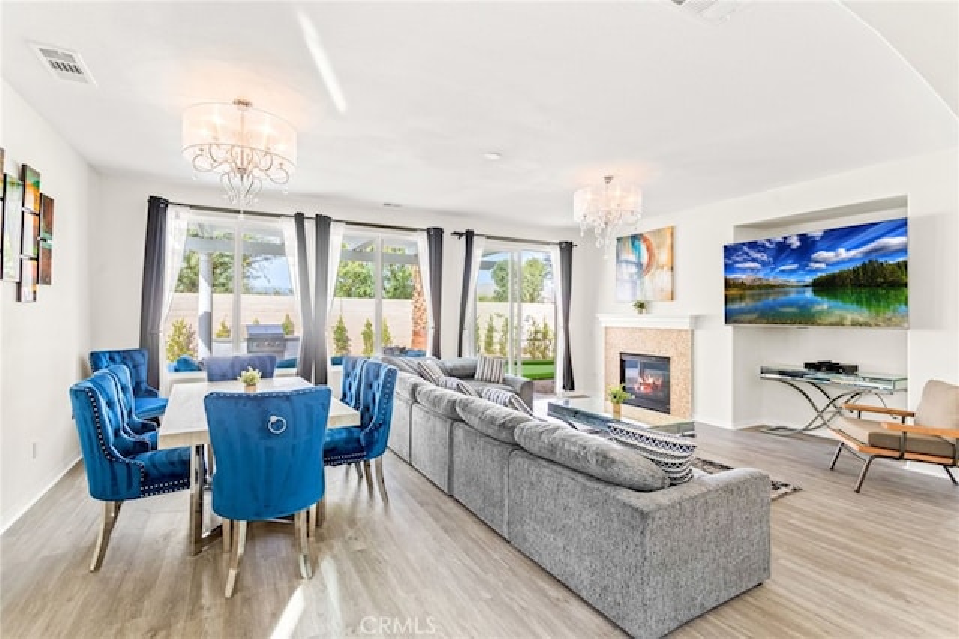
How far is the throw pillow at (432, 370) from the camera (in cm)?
537.9
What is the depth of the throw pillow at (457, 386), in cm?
435.0
